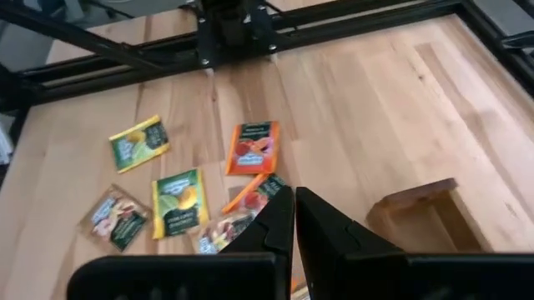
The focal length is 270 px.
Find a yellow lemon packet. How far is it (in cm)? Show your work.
Pixel: (178, 198)
Edges: (172, 176), (181, 233)
Span in pixels = √((181 - 172)² + (233 - 176)²) = 58 px
Real span ≈ 7.3 cm
Distance = focal length · real span / span in pixels = 270 · 7.3 / 58 = 34.0 cm
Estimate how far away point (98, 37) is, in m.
0.378
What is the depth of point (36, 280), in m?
0.301
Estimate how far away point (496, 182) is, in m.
0.301
